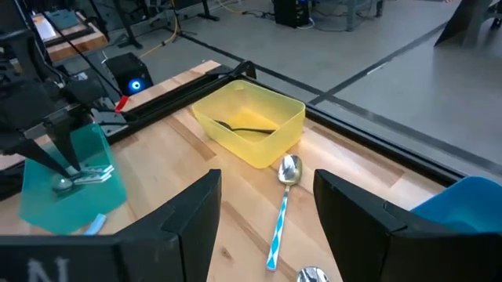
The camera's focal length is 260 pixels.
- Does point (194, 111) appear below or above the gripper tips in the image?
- Above
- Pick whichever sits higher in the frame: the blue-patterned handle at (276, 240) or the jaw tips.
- The jaw tips
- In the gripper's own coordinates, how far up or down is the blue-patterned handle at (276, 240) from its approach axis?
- Down: 171 mm
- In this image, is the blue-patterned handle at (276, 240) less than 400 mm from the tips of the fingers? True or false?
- True
